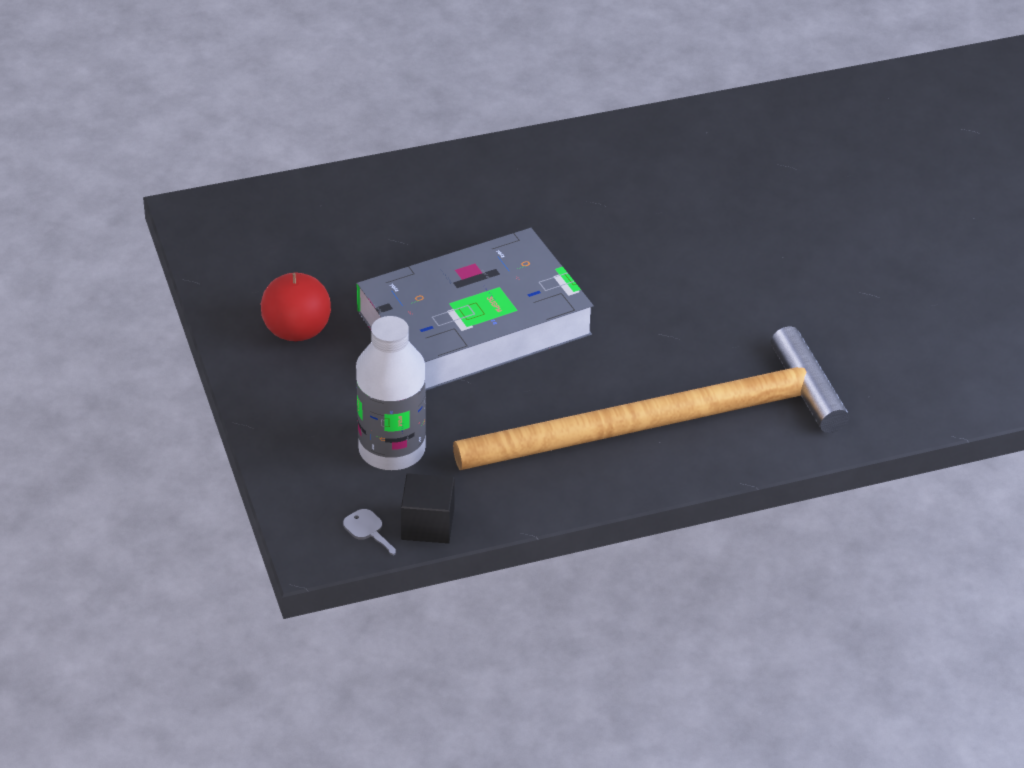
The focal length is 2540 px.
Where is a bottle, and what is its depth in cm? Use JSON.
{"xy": [391, 397], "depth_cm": 207.2}
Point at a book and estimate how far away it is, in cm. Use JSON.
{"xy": [480, 306], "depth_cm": 223.0}
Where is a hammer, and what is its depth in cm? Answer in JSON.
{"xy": [671, 409], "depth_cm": 215.9}
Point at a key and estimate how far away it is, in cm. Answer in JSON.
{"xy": [366, 527], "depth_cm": 207.8}
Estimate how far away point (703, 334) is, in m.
2.261
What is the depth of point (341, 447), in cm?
214.9
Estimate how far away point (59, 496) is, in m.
3.247
